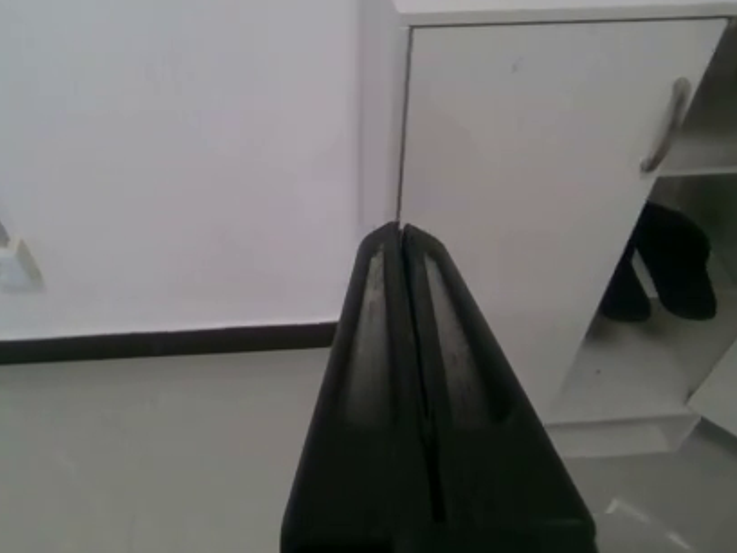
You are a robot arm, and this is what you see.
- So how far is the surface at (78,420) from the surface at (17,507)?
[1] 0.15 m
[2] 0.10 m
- 1
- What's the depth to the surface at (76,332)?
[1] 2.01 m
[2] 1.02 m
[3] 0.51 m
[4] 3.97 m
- 2
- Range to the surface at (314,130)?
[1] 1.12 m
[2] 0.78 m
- 2
